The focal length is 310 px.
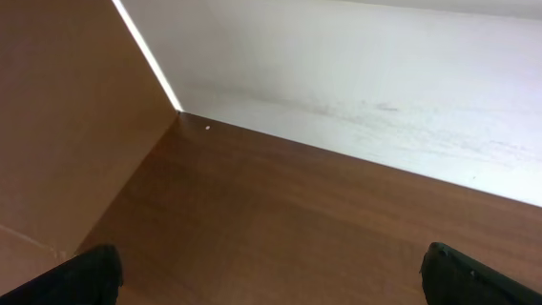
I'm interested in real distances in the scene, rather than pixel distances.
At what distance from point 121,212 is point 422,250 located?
24.69 inches

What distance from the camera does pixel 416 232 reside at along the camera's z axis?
0.577 m

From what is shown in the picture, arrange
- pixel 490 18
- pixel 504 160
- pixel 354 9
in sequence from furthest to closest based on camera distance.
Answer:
pixel 504 160 > pixel 354 9 > pixel 490 18

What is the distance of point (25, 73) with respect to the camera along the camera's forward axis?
1.649 feet

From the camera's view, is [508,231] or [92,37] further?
[92,37]

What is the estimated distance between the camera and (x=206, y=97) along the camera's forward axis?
29.97 inches

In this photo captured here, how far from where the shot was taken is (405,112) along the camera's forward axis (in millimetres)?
535

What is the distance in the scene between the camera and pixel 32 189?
1.806ft

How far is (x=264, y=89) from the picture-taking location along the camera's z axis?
64.3 centimetres

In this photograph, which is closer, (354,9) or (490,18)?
(490,18)

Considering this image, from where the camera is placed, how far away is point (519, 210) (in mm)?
572

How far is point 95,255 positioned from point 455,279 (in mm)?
95

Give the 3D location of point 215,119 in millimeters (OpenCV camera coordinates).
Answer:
(-148, -88, 826)

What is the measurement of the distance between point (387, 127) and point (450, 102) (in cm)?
12.2

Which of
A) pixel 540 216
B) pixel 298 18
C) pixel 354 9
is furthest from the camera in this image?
pixel 540 216

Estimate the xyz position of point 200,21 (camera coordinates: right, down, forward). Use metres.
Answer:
(-0.128, -0.241, 0.565)

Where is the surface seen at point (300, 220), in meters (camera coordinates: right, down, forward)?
(0.059, 0.137, 0.625)

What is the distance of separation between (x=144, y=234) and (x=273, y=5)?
517 mm

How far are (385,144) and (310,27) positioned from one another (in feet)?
0.936

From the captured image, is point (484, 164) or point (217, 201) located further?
point (217, 201)

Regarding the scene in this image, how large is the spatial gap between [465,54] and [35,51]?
25.98 inches

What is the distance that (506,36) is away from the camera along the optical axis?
0.371 metres

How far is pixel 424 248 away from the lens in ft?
1.832
